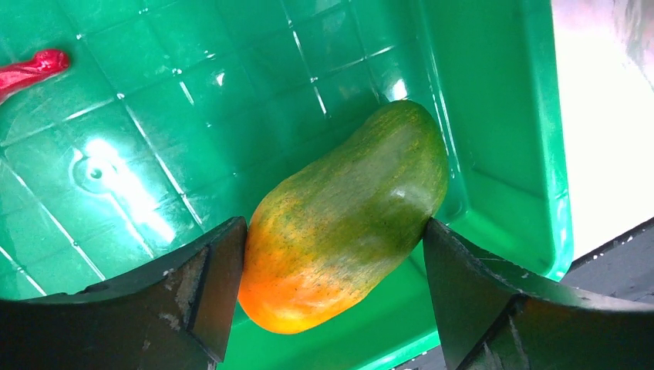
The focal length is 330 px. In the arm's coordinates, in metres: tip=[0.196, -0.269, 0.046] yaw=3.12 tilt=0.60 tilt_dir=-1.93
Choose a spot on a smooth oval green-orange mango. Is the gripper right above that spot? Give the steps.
Smooth oval green-orange mango: pixel (339, 220)
Going straight down, the gripper lands at: (332, 228)
Gap right in the image ≈ -0.002 m
Gap up in the image ≈ 0.015 m
Image right, in the arm's axes = (cos(yaw), sin(yaw)) = (cos(3.12), sin(3.12)) = (-1.000, 0.022)
Image up, in the arm's axes = (-sin(yaw), cos(yaw)) = (-0.022, -1.000)
Move = gap right × image right + gap up × image up = -0.002 × (-1.000, 0.022) + 0.015 × (-0.022, -1.000) = (0.002, -0.015) m
New position = tip + move = (0.196, -0.269) + (0.002, -0.015) = (0.198, -0.284) m
Length of the move = √(0.002² + (-0.015)²) = 0.015 m
Lined up (within 0.02 m)? 0.015 < 0.02, so yes
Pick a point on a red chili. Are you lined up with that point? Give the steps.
Red chili: pixel (23, 73)
Going straight down, the gripper lands at: (332, 228)
Gap right in the image ≈ -0.115 m
Gap up in the image ≈ 0.067 m
Image right, in the arm's axes = (cos(yaw), sin(yaw)) = (cos(3.12), sin(3.12)) = (-1.000, 0.022)
Image up, in the arm's axes = (-sin(yaw), cos(yaw)) = (-0.022, -1.000)
Move = gap right × image right + gap up × image up = -0.115 × (-1.000, 0.022) + 0.067 × (-0.022, -1.000) = (0.114, -0.070) m
New position = tip + move = (0.196, -0.269) + (0.114, -0.070) = (0.310, -0.339) m
Length of the move = √(0.114² + (-0.070)²) = 0.134 m
Lined up (within 0.02 m)? 0.134 ≥ 0.02, so no
